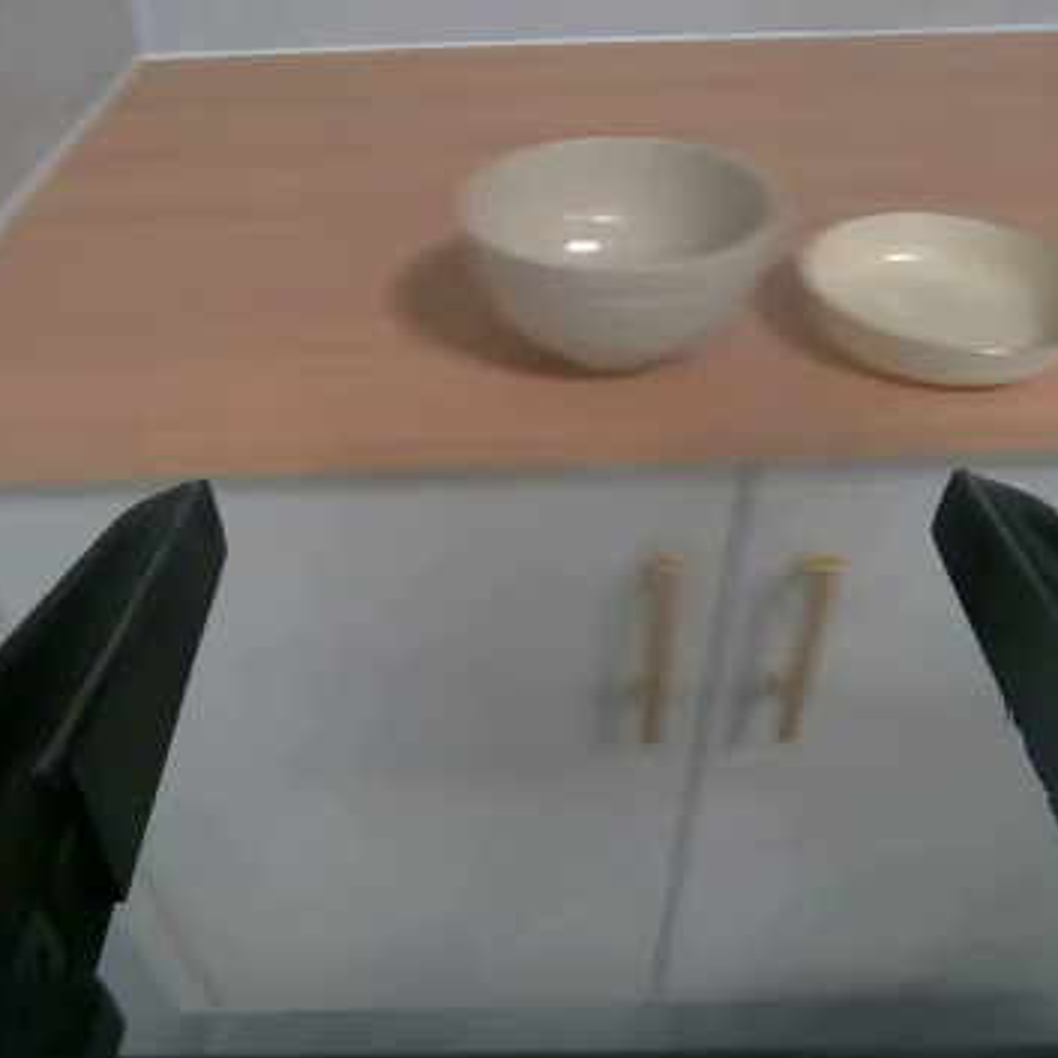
**Which way along the image's horizontal axis does the bowl near (x=618, y=226) need to go to meet the gold handle? Reply with left or right.**
Right.

**Is the bowl near (x=618, y=226) too wide to fit in the gripper, which opens to 300 millimetres? Answer yes or no.**
No.

**In the image, should the bowl near (x=618, y=226) move up or down to reach the gold handle?**
Down.

